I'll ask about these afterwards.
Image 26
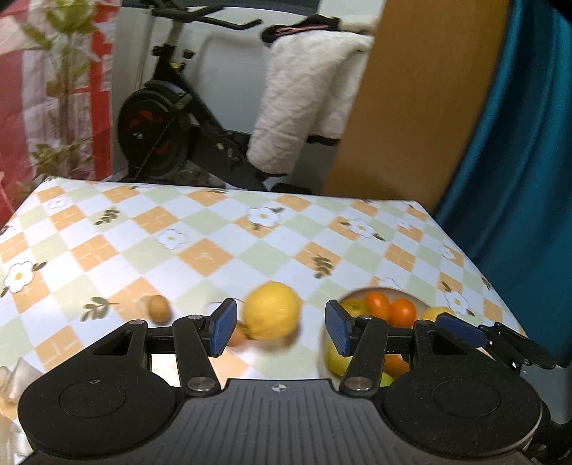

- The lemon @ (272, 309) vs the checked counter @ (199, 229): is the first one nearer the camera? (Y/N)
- Y
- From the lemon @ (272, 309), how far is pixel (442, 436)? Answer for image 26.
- Estimated: 209 millimeters.
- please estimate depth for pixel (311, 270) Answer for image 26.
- Roughly 363 millimeters from the viewpoint.
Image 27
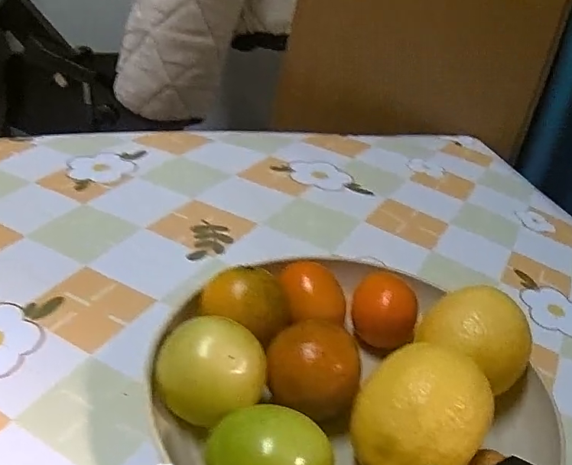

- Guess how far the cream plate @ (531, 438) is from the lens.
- The cream plate @ (531, 438) sits about 249 millimeters away.
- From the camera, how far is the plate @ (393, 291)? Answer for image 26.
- I'd estimate 322 millimeters.
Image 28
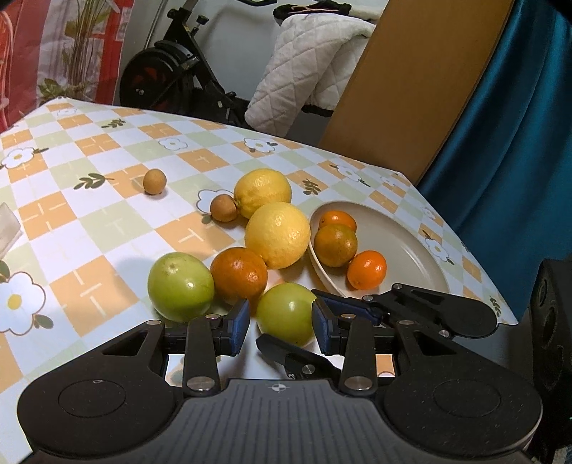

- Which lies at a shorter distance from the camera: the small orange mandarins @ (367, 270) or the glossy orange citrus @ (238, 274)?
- That's the glossy orange citrus.
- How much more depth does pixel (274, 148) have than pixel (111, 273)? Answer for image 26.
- by 506 millimeters
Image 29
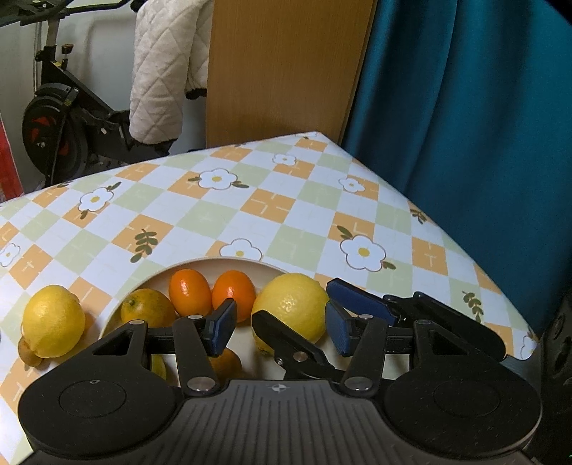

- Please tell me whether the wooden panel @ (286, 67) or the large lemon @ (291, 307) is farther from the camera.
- I think the wooden panel.
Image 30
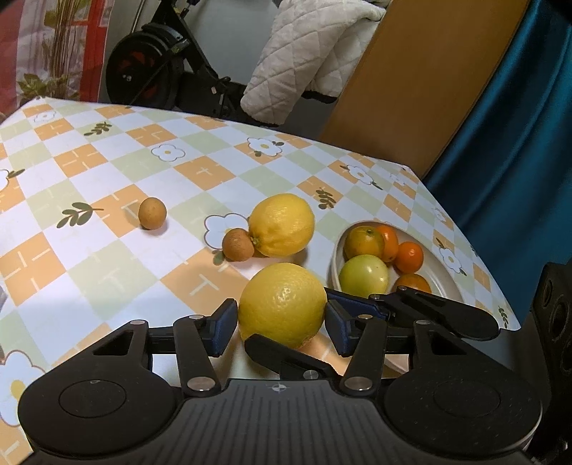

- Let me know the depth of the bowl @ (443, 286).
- The camera is 296 millimeters from the bowl @ (443, 286).
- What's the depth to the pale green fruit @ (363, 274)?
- The depth is 219 millimeters.
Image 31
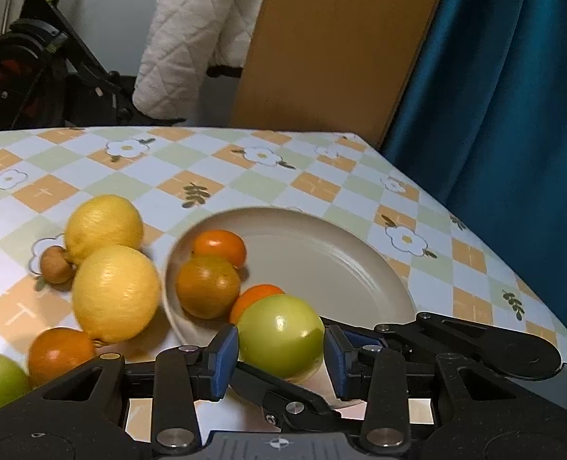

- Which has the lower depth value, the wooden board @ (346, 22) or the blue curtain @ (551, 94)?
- Should be the blue curtain.
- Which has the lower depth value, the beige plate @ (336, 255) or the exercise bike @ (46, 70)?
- Pretty sure it's the beige plate.
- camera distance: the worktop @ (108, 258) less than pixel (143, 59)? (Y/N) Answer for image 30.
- Y
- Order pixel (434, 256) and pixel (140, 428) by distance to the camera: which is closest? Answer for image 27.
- pixel (140, 428)
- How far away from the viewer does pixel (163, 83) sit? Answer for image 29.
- Its depth is about 555 millimeters.
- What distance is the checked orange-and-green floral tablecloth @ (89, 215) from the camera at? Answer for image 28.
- Its depth is about 202 millimeters.
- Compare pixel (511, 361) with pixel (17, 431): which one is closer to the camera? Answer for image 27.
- The closer one is pixel (17, 431).
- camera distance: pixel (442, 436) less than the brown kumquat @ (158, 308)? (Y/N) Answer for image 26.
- Y
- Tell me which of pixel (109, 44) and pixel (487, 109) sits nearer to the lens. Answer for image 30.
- Pixel (487, 109) is nearer the lens.
